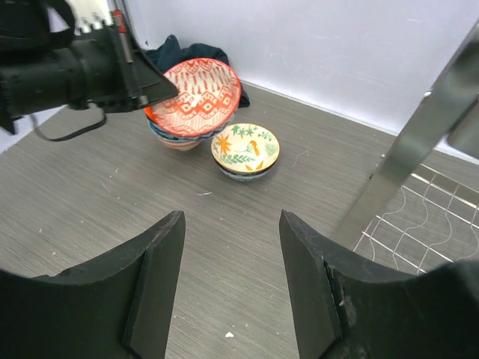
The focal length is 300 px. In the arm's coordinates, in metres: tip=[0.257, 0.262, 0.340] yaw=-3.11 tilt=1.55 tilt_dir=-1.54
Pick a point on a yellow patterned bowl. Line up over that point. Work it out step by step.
Yellow patterned bowl: at (245, 149)
Spot straight below the gripper: (237, 341)
Gap right in the picture ≈ 0.015 m
Gap up in the picture ≈ 0.331 m
Picture right, in the arm's axes = (cos(yaw), sin(yaw)) = (cos(-3.11), sin(-3.11)) = (-1.000, -0.032)
Picture up, in the arm's axes = (-sin(yaw), cos(yaw)) = (0.032, -1.000)
Move = gap right × picture right + gap up × picture up = 0.015 × (-1.000, -0.032) + 0.331 × (0.032, -1.000) = (-0.004, -0.331) m
Target = tip + move = (0.257, 0.262) + (-0.004, -0.331) = (0.253, -0.069) m
Length of the move = √((-0.004)² + (-0.331)²) = 0.331 m
Lined up to begin with (within 0.02 m)? 0.331 ≥ 0.02, so no
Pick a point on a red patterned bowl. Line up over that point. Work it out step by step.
Red patterned bowl: at (208, 85)
Spot straight below the gripper: (237, 341)
Gap right in the picture ≈ -0.036 m
Gap up in the picture ≈ 0.273 m
Picture right, in the arm's axes = (cos(yaw), sin(yaw)) = (cos(-3.11), sin(-3.11)) = (-1.000, -0.032)
Picture up, in the arm's axes = (-sin(yaw), cos(yaw)) = (0.032, -1.000)
Move = gap right × picture right + gap up × picture up = -0.036 × (-1.000, -0.032) + 0.273 × (0.032, -1.000) = (0.045, -0.272) m
Target = tip + move = (0.257, 0.262) + (0.045, -0.272) = (0.302, -0.010) m
Length of the move = √(0.045² + (-0.272)²) = 0.276 m
Lined up to begin with (within 0.02 m)? 0.276 ≥ 0.02, so no
